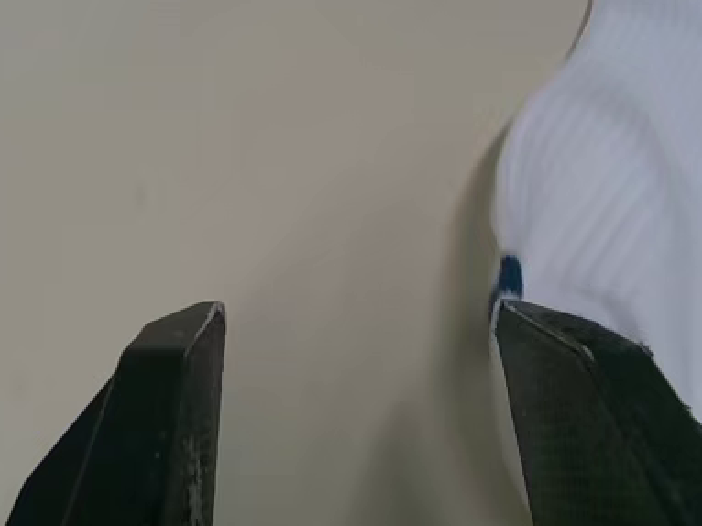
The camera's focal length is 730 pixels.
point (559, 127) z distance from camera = 14.9 centimetres
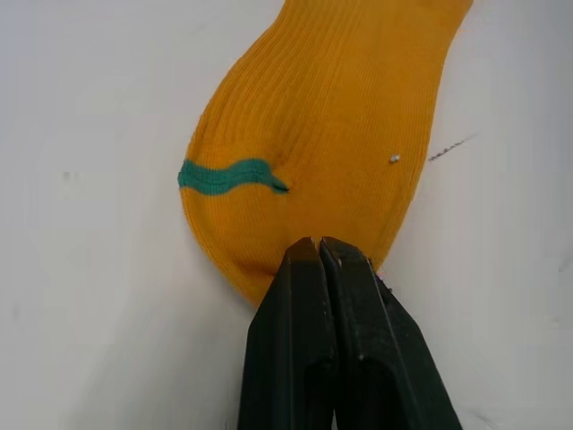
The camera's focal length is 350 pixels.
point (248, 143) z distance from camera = 11.2 centimetres
